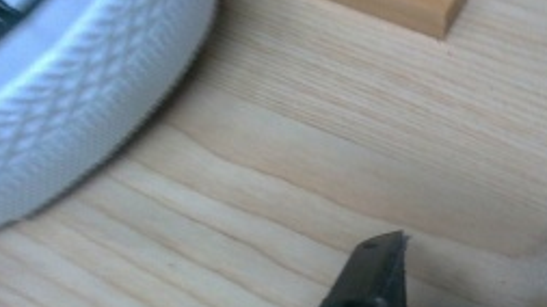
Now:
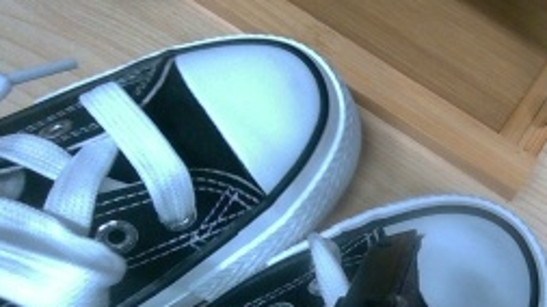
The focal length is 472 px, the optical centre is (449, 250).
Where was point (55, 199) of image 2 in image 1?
out of view
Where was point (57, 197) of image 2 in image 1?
out of view
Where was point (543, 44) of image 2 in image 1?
out of view
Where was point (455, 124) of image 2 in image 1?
out of view
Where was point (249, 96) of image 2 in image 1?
out of view
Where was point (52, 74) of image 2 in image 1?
out of view
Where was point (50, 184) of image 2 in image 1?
out of view
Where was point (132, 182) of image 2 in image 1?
out of view
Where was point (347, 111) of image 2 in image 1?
out of view
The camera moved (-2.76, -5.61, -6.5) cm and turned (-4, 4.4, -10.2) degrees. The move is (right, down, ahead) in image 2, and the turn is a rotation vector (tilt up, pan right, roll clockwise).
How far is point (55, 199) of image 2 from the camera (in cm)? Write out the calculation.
Match in image 1: out of view, so can't triangulate
Estimated depth ≈ 11.8 cm
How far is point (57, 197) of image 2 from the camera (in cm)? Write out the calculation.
Match in image 1: out of view, so can't triangulate
Estimated depth ≈ 11.9 cm
